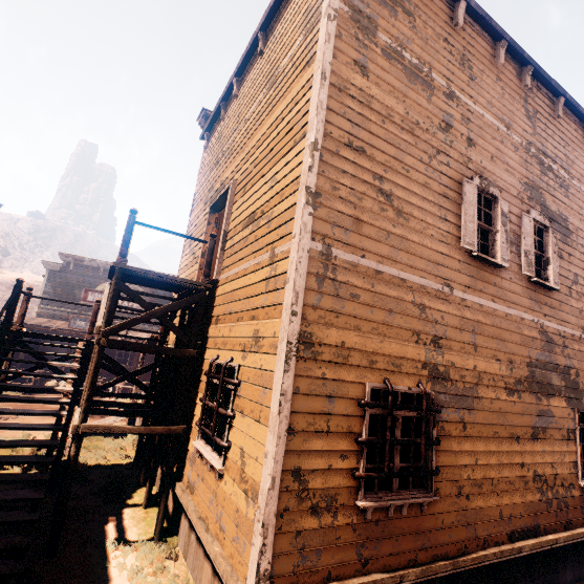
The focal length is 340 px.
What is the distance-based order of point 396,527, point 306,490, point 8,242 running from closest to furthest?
point 306,490 → point 396,527 → point 8,242

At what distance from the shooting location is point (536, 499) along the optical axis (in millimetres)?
6335

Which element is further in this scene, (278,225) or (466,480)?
(466,480)

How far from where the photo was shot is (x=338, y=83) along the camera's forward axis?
16.5ft

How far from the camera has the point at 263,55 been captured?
25.9ft

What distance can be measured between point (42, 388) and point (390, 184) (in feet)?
24.6

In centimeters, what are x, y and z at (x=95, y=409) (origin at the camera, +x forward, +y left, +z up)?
(702, 418, -250)

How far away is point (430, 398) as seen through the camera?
17.3ft

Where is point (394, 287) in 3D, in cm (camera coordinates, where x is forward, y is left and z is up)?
(514, -155, 6)

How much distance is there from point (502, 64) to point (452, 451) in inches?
330

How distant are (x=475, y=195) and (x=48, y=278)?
2604 cm

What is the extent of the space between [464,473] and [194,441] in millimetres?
4509

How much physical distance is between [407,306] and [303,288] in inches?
75.4

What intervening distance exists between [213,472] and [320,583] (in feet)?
6.67

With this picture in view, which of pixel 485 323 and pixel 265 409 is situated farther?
pixel 485 323

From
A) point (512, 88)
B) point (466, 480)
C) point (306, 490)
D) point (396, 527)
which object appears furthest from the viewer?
point (512, 88)

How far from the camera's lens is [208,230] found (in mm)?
8725

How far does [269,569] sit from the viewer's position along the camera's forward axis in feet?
11.8

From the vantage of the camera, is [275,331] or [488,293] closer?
[275,331]

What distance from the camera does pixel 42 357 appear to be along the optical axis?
873 cm

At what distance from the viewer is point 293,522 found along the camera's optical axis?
3834mm

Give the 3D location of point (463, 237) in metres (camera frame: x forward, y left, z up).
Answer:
(6.11, -3.07, 0.98)

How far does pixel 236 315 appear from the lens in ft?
18.8
